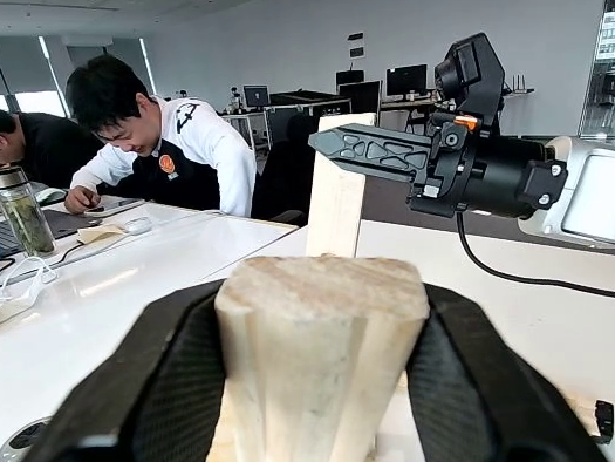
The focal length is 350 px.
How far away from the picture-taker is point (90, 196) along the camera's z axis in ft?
3.54

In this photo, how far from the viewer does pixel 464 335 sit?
62mm

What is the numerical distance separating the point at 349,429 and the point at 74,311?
565 millimetres

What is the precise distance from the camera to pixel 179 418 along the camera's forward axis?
0.06 metres

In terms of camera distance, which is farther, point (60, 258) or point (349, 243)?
point (60, 258)

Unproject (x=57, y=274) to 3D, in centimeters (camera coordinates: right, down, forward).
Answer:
(-46.2, 8.2, 65.7)

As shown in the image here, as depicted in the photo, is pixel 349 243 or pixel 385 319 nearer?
pixel 385 319

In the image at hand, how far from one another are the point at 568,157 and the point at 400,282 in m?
0.19

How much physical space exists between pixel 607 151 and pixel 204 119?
3.284 ft

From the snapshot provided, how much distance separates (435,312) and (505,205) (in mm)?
179

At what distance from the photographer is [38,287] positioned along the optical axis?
0.59m

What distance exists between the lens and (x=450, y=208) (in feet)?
0.72

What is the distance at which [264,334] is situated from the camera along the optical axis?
0.07 metres

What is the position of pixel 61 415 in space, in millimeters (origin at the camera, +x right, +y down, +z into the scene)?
(-36, 27, 50)

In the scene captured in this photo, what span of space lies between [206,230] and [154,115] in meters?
0.47

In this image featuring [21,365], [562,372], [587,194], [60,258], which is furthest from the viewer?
[60,258]

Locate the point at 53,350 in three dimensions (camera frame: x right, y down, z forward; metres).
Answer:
(-0.316, 0.148, 0.432)

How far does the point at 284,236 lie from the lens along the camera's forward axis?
728 millimetres

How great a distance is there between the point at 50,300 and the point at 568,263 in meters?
0.79

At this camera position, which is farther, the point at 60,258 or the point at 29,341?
the point at 60,258

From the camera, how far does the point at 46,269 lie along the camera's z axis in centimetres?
68.3

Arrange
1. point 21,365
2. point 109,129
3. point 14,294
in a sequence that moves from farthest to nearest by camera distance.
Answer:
point 109,129 → point 14,294 → point 21,365

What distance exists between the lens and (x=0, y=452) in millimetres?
289
